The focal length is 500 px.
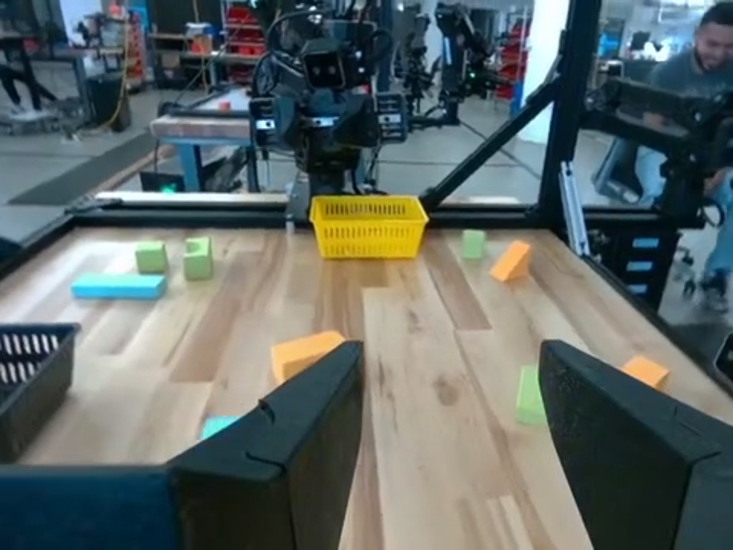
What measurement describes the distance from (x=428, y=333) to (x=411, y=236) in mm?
192

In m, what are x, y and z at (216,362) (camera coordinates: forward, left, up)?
(0.458, 0.134, -0.079)

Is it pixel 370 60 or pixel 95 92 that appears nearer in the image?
pixel 370 60

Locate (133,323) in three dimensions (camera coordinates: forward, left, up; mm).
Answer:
(518, 232, -48)

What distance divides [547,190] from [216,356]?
56.2 cm

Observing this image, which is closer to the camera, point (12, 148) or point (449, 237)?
point (449, 237)

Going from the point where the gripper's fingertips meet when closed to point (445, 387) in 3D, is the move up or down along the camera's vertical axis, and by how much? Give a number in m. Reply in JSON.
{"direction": "down", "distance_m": 0.077}

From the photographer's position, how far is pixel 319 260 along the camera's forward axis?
661mm

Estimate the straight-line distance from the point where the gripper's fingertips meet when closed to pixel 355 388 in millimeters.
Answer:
29

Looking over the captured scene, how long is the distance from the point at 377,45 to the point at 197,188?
140.3 cm

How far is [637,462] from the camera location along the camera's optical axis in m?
0.066

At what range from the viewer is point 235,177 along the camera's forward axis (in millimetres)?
2723

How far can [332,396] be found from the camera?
0.078 meters

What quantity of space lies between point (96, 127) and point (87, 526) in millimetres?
5306

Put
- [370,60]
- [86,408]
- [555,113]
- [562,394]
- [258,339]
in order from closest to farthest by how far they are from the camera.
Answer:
[562,394], [86,408], [258,339], [370,60], [555,113]

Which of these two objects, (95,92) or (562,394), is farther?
(95,92)

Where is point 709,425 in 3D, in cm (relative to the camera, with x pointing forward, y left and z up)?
(6.3, -4.7, -2.1)

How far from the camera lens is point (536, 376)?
414mm

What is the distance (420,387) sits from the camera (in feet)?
1.387

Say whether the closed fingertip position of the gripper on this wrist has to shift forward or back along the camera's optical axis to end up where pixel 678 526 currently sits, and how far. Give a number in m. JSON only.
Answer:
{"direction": "back", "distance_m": 0.051}

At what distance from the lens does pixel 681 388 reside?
41.5 cm

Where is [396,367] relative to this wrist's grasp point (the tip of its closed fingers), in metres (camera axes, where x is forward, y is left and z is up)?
(0.341, -0.007, -0.064)

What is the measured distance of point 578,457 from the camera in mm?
84

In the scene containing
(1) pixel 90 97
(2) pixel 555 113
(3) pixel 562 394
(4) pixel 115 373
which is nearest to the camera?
(3) pixel 562 394

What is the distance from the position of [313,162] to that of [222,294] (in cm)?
25.8

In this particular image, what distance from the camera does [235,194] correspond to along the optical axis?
88.0cm

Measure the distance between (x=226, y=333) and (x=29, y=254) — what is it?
0.338 meters
